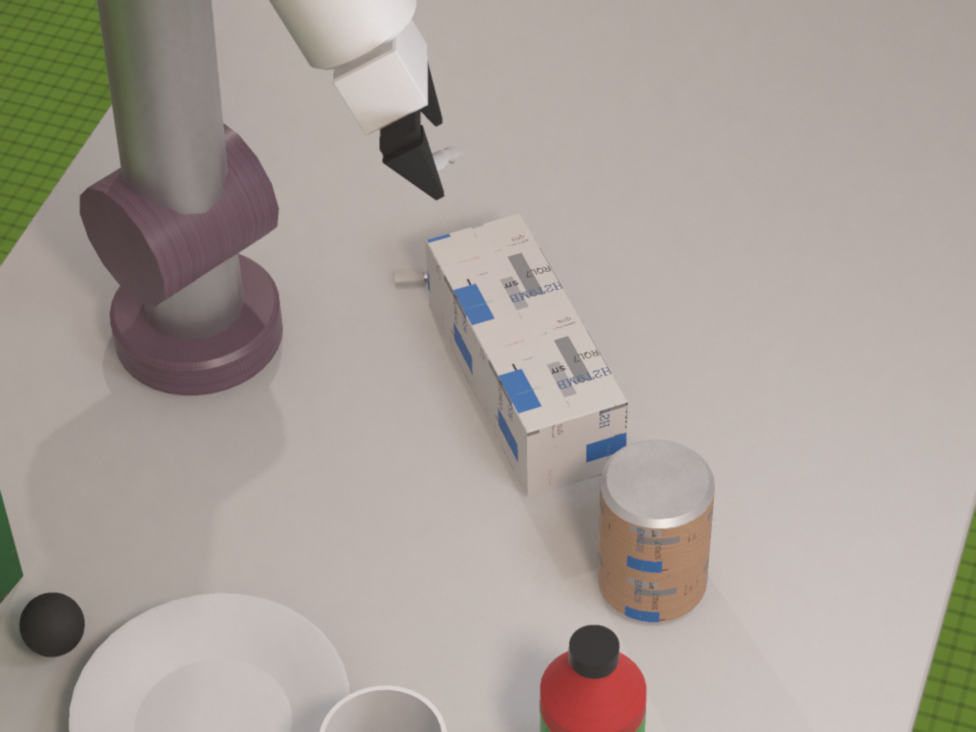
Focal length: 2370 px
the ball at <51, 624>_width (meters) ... 0.04
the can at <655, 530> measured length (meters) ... 0.13
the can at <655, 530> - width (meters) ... 0.07
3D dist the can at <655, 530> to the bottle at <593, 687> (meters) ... 0.15
